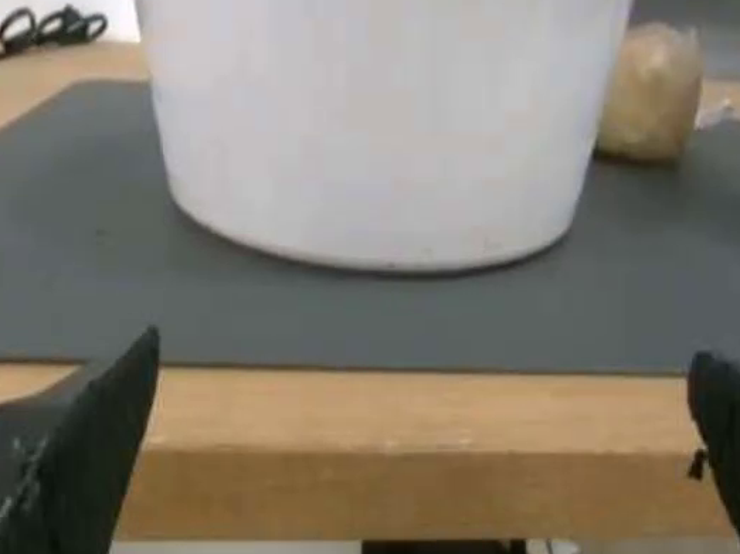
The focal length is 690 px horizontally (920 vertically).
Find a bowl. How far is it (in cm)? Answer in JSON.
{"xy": [383, 85], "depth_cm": 24.0}
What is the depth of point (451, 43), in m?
0.236
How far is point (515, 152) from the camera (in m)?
0.271
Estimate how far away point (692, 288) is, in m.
0.301
